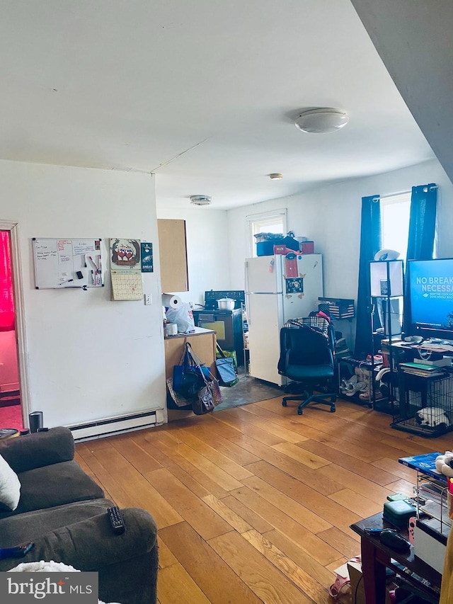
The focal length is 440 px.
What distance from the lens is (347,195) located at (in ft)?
17.2

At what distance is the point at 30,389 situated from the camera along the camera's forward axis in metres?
3.69

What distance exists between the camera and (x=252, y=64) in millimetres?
2100

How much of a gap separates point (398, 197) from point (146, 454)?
141 inches

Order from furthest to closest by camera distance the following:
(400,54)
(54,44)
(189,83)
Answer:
(189,83) > (54,44) > (400,54)

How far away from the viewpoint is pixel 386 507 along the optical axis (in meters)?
1.68

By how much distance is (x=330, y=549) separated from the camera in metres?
2.27

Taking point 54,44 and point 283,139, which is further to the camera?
point 283,139

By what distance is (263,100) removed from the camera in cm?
257

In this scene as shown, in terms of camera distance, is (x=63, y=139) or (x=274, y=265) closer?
(x=63, y=139)

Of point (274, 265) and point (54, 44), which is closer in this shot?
point (54, 44)

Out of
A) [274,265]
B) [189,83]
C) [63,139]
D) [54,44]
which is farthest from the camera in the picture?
[274,265]

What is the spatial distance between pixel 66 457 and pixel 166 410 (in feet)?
6.34

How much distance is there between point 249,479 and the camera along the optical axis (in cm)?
308

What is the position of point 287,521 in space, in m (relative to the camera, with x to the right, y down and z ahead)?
(0.35, 1.26, 2.54)

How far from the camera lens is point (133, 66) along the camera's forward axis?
2072 mm

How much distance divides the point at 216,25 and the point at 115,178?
2.47 m

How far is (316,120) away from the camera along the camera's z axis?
282 centimetres

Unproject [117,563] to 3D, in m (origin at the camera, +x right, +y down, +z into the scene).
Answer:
(-0.36, 0.87, 1.46)

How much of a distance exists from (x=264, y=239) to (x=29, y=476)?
3.95 m

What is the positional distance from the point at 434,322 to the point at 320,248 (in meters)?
1.97

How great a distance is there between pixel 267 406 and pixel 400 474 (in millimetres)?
1882

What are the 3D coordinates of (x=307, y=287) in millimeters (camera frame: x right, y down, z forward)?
(999, -174, 5445)
